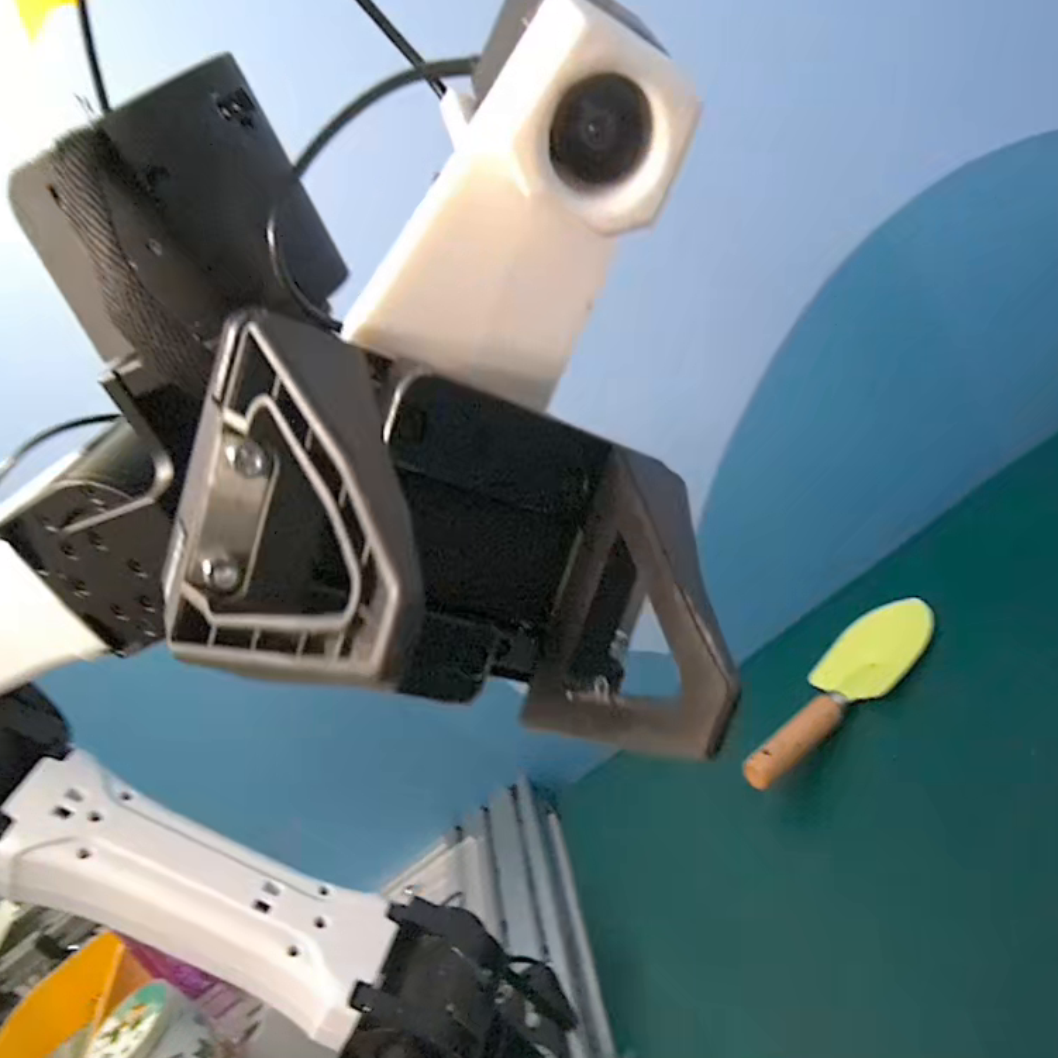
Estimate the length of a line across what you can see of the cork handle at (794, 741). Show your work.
Physical span ≈ 8.8 cm
Opposite edges: (748, 782), (841, 700)
Span in pixels = sqrt((841 - 748)^2 + (782 - 700)^2) = 124 px
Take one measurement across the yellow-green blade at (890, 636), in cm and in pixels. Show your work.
Physical span ≈ 9.3 cm
Opposite edges: (834, 692), (924, 603)
Span in pixels = sqrt((924 - 834)^2 + (692 - 603)^2) = 127 px
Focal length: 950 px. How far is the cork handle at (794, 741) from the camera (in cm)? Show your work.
Distance from the camera = focal length * physical span / span in pixels = 950 * 8.8 / 124 = 67.4 cm
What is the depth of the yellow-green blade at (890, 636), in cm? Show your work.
Distance from the camera = focal length * physical span / span in pixels = 950 * 9.3 / 127 = 69.6 cm
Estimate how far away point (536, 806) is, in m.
0.81
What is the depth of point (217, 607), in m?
0.18
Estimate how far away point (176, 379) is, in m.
0.26
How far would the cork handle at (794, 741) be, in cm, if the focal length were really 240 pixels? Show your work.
Distance from the camera = focal length * physical span / span in pixels = 240 * 8.8 / 124 = 17.0 cm
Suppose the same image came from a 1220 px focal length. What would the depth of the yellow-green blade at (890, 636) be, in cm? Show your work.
Distance from the camera = focal length * physical span / span in pixels = 1220 * 9.3 / 127 = 89.3 cm
